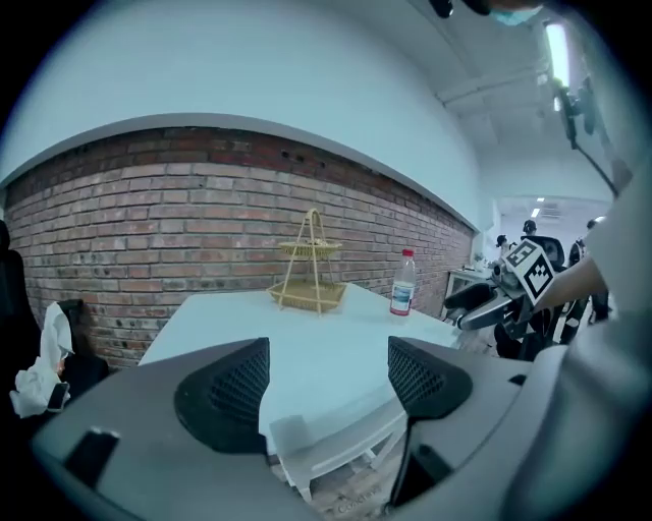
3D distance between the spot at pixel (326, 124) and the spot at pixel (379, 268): 0.854 m
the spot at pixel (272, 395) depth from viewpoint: 0.191 m
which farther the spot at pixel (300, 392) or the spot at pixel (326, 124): the spot at pixel (326, 124)
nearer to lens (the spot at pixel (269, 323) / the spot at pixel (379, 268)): the spot at pixel (269, 323)
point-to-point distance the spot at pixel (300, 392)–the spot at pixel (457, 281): 2.538 m
